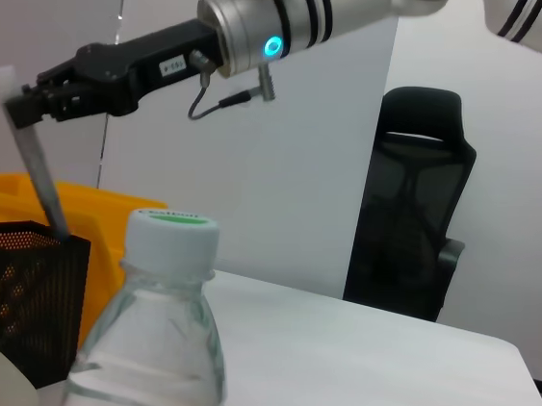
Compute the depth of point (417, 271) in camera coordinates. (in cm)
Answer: 215
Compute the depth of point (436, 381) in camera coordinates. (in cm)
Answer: 58
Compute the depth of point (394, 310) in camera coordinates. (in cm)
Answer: 213
